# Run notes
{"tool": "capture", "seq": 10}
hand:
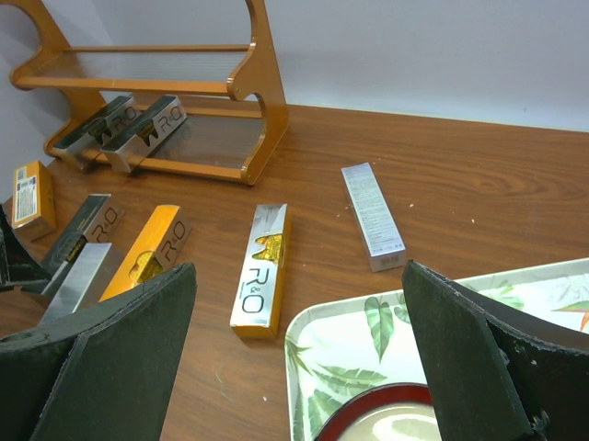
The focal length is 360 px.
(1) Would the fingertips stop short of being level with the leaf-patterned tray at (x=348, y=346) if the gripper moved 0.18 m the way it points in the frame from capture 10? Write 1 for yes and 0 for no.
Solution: 0
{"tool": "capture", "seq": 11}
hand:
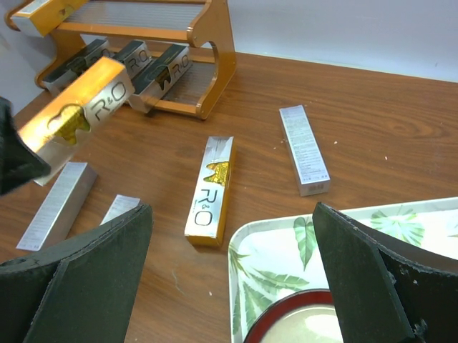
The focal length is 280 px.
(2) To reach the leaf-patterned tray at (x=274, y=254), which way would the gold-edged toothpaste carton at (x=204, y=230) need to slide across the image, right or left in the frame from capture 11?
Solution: right
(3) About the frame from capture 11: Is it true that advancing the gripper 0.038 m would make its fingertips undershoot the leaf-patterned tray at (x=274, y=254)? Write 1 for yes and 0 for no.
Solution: 1
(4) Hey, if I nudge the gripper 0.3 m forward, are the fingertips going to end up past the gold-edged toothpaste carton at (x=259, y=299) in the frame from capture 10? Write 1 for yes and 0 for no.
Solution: 1
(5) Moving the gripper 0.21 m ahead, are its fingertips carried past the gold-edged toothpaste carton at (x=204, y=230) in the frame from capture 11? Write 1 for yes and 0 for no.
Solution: 1
